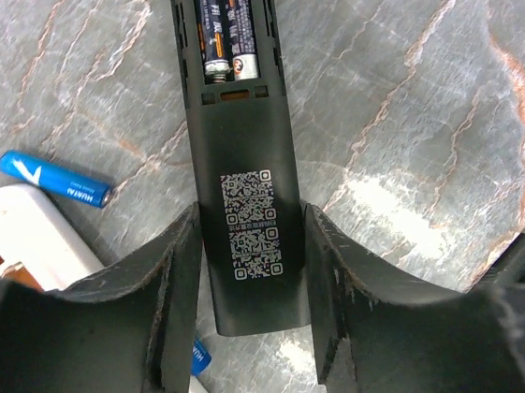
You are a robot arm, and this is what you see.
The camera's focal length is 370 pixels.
Query: Measure the width of the blue battery located at (65, 182) from the image. I need it in centimetres. Just the number.
Result: 1.0
